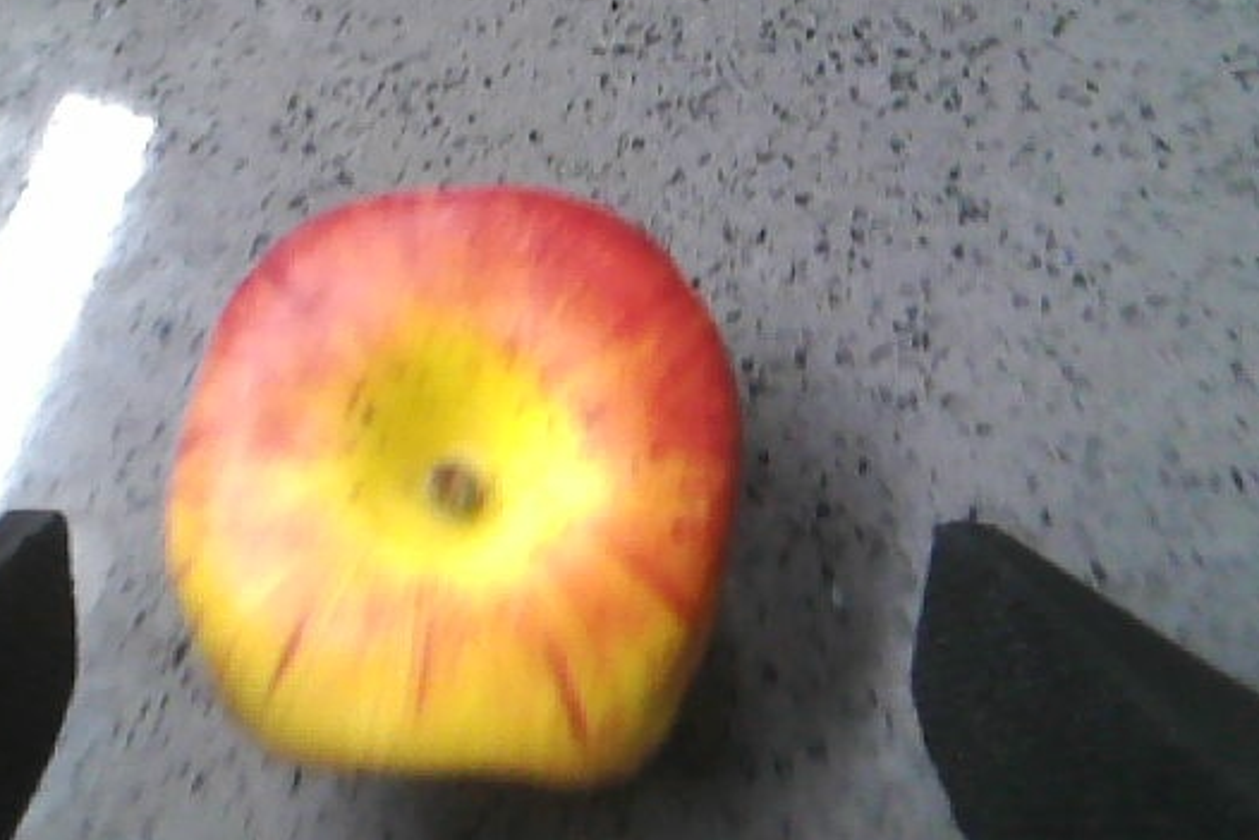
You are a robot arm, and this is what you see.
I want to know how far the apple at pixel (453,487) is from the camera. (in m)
0.122 metres.
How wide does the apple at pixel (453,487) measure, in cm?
6.0 centimetres.
